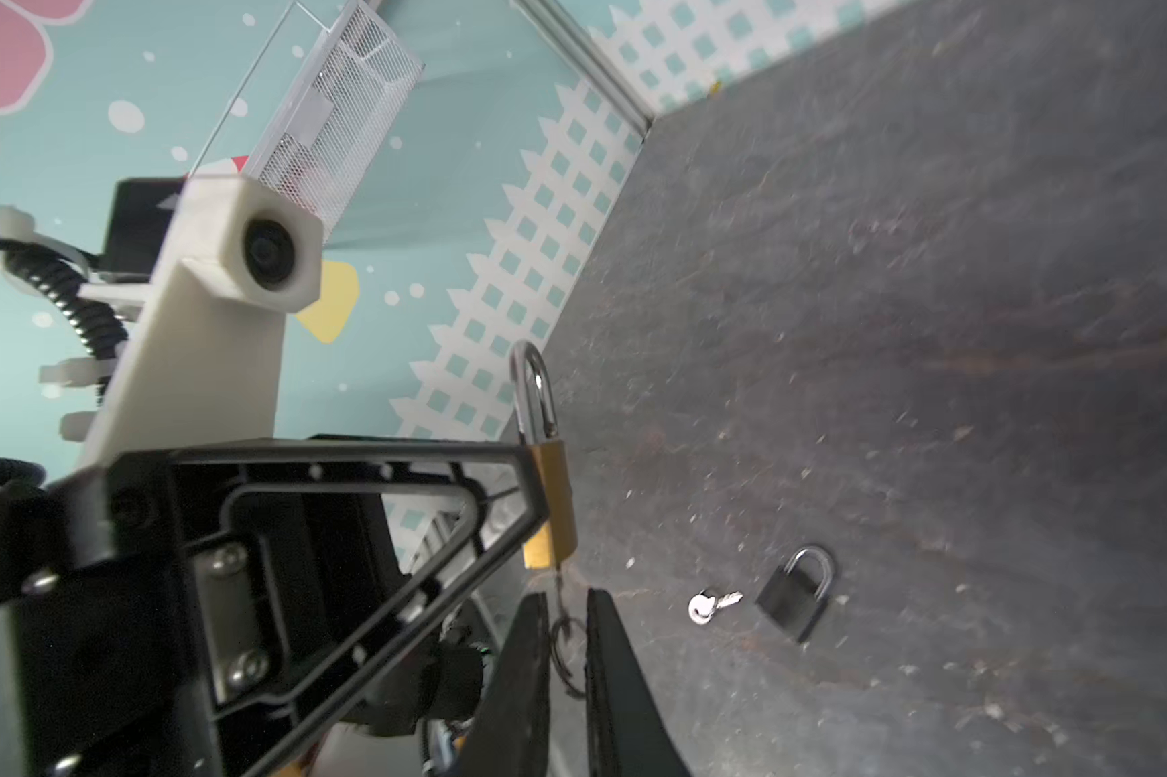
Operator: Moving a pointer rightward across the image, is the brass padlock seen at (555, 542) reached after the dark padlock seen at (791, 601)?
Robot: no
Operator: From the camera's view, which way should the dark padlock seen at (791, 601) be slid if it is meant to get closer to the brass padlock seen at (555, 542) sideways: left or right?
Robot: left
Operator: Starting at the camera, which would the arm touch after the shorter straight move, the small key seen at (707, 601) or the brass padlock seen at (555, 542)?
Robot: the brass padlock
